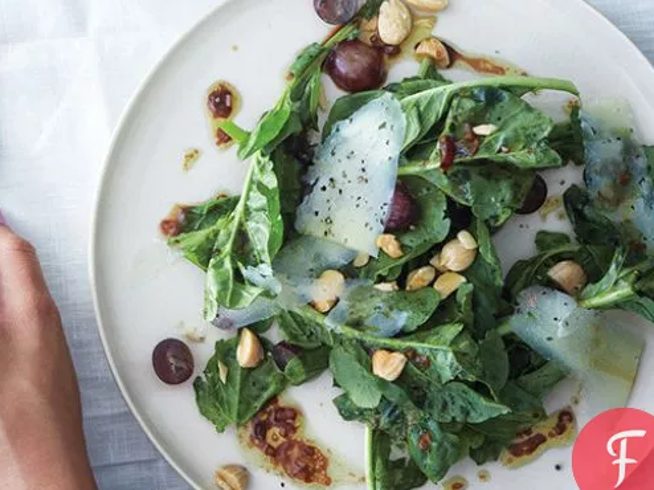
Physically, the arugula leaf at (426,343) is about 0.08 m in length.
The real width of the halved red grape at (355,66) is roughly 0.02 m.
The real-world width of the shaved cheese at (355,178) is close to 0.04 m.
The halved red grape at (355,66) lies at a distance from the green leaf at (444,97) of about 0.05 m.
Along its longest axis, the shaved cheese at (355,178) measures 0.07 m.
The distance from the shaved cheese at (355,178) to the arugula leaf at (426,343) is 0.08 m.
